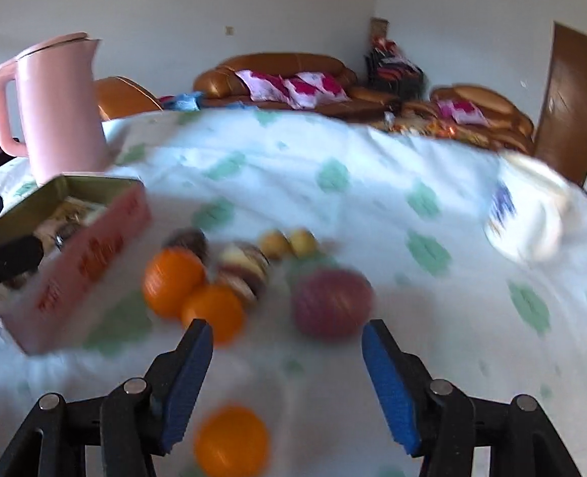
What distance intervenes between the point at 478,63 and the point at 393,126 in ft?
8.484

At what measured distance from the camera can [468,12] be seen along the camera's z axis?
108.21 inches

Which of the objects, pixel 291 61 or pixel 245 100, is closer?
pixel 245 100

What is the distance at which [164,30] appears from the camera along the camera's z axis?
2030 mm

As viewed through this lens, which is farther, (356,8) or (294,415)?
(356,8)

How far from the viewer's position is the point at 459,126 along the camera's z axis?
2.591 m

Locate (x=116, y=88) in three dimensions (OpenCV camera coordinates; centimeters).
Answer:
(-85.4, -73.6, 119.9)

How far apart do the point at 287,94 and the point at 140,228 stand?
2.475 meters

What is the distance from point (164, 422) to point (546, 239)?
322mm

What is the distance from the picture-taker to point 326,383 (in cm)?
17.0

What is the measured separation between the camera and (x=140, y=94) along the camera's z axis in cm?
121.1

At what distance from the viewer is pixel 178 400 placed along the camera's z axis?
0.073m

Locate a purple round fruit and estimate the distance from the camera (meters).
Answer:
(333, 301), 0.169 meters

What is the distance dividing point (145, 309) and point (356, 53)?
4.538 m

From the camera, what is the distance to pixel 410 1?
3.204m

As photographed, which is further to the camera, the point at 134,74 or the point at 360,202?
the point at 134,74

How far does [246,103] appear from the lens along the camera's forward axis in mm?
2132

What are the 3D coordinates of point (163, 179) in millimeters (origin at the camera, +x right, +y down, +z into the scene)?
(-173, -79, 383)
